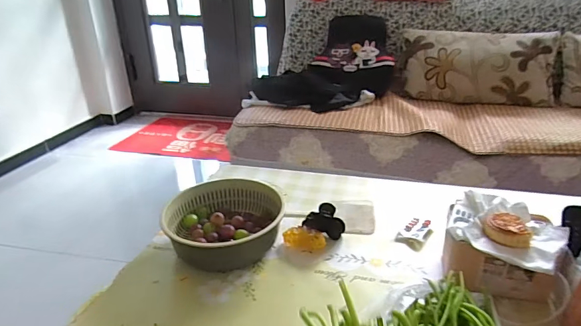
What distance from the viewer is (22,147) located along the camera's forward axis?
232.7 cm

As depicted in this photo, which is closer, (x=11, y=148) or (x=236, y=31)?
(x=11, y=148)

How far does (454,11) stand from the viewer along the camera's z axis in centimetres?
189.2

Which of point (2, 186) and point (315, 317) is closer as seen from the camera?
point (315, 317)

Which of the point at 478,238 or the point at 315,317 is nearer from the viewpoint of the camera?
the point at 315,317

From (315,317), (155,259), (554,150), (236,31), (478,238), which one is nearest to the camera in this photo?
(315,317)

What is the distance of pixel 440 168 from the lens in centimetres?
134.3

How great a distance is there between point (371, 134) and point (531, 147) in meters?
0.538

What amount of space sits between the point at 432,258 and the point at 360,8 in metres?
1.624

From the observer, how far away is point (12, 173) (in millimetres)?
2191

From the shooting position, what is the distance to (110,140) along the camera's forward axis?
268.2 cm

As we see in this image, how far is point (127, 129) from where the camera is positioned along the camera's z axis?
276.9cm

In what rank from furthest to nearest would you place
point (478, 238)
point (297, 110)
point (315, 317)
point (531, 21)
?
point (531, 21) > point (297, 110) > point (478, 238) > point (315, 317)

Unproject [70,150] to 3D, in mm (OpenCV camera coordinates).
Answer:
(-1322, -80, 2499)

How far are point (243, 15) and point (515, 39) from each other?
5.789 feet

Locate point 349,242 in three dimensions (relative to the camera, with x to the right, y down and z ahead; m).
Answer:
(0.115, 0.153, 0.770)

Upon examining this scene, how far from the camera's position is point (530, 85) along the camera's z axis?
64.07 inches

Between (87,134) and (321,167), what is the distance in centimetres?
188.9

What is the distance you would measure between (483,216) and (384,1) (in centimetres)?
167.1

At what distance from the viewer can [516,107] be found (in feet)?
5.438

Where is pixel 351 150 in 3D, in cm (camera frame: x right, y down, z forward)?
(21.8, -4.4, 140.8)

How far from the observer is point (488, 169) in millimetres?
1307

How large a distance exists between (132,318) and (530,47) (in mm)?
1786
